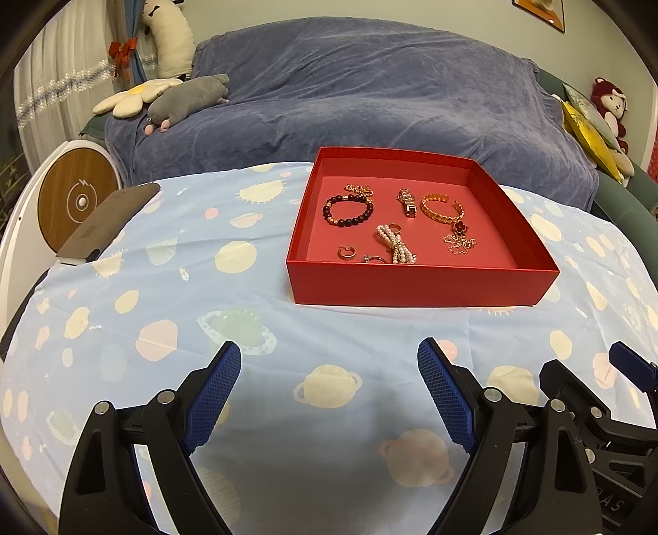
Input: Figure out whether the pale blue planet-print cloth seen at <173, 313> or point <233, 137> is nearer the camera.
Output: pale blue planet-print cloth seen at <173, 313>
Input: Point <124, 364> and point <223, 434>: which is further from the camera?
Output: point <124, 364>
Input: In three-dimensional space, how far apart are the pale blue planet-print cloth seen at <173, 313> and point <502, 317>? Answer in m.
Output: 0.299
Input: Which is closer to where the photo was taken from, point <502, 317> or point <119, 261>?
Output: point <502, 317>
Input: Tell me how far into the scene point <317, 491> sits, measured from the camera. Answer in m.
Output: 0.112
